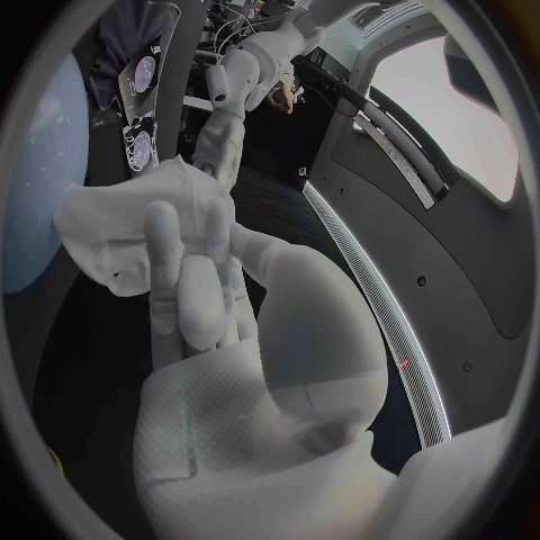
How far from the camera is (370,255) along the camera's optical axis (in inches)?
49.86

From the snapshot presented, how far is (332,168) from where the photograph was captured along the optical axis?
1.963 m

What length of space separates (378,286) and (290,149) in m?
2.194

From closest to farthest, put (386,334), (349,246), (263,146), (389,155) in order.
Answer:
(389,155) → (386,334) → (349,246) → (263,146)

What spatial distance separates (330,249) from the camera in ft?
4.813

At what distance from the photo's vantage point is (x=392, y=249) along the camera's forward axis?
3.503ft

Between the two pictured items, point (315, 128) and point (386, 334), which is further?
point (315, 128)

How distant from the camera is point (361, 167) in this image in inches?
57.66

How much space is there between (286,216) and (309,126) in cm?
180.2

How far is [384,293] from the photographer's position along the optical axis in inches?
41.91

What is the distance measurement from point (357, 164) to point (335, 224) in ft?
2.317

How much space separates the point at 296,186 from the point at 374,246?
1.760 metres

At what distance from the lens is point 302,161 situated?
7.893ft

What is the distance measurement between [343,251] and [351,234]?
0.177 meters

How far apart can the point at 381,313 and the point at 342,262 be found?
0.549 metres

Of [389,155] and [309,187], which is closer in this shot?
[389,155]

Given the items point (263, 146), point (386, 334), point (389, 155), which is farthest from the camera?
point (263, 146)

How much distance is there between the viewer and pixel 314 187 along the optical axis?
230.7 centimetres

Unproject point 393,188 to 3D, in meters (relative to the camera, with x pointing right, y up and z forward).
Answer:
(1.242, 0.635, 1.085)

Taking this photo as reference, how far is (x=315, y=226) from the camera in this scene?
5.578ft

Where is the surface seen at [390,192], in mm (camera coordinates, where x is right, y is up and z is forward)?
(1221, 600, 1106)

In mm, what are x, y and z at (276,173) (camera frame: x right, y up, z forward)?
(178, 1314, 2391)

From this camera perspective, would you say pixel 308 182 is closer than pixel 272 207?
No
